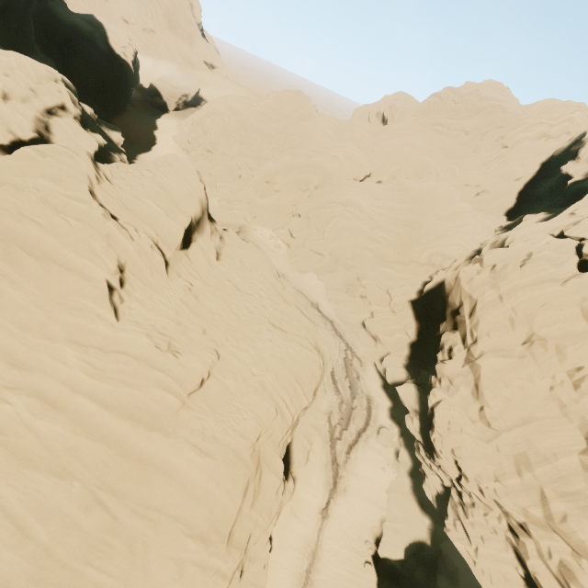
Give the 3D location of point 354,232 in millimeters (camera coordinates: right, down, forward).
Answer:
(7017, -7124, 34281)

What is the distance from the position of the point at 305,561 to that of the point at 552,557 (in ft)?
46.2

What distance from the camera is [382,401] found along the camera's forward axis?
26.9m

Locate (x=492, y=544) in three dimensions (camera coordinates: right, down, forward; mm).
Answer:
(10323, 12993, 15258)

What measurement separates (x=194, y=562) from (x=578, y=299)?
68.7ft

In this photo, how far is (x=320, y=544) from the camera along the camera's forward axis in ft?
66.8

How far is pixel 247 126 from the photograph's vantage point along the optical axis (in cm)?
4538

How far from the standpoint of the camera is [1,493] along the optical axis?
1038 cm

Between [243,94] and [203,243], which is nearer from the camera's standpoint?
[203,243]

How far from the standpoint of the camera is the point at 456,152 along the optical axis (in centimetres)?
4206

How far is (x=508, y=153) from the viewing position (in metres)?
39.9

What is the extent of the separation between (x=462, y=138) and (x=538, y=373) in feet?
131

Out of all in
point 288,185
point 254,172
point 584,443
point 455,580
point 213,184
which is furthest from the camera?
point 213,184

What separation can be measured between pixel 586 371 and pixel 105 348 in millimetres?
22055

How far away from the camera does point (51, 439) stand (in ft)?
36.8

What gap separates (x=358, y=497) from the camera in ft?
73.9

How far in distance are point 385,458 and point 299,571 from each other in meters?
9.82

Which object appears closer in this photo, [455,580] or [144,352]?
[144,352]

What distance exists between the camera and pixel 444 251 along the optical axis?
31.7 meters

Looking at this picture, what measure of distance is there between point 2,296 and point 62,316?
2.59 meters

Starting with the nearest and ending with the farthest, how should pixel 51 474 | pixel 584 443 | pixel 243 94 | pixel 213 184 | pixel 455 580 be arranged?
1. pixel 51 474
2. pixel 584 443
3. pixel 455 580
4. pixel 213 184
5. pixel 243 94

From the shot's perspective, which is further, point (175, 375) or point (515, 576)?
point (515, 576)

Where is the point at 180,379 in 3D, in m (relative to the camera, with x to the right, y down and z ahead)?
(-5.02, 3.80, 13.02)
